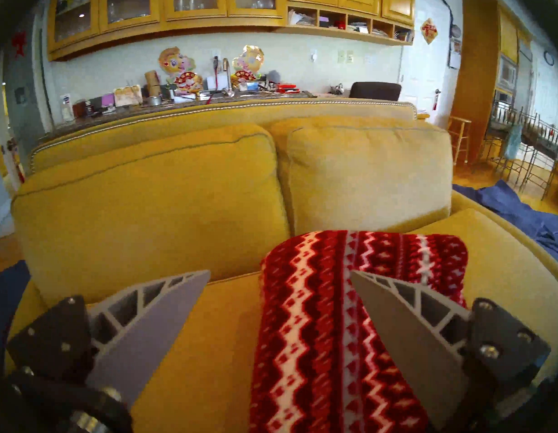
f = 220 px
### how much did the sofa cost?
i can't tell what it cost from a photo.

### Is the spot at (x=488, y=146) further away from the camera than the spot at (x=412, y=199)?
Yes.

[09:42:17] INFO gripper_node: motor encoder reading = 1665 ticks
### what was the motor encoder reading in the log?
1665 ticks

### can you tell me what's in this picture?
a gripper with two grey fingers is in front of a yellow sofa with a red patterned blanket on it, and there's a cluttered counter and wooden cabinets behind.

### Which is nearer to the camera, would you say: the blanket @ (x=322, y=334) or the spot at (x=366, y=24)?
The blanket @ (x=322, y=334).

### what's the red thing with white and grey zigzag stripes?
it looks like a folded fleece blanket.

